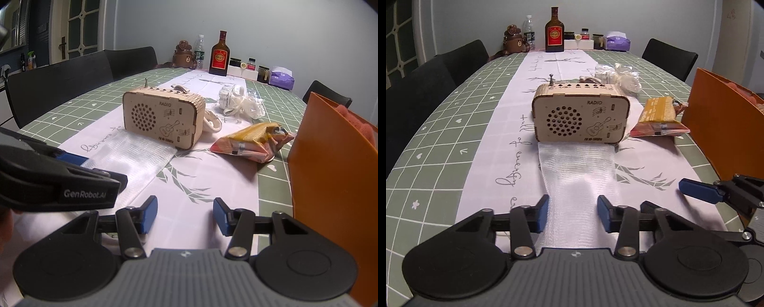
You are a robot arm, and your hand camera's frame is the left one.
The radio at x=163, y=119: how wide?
2.9 inches
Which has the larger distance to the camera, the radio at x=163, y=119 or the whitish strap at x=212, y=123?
the whitish strap
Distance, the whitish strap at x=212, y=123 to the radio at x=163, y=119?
3.2 inches
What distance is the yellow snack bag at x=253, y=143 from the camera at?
8.1 inches
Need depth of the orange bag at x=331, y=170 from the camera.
4.5 inches
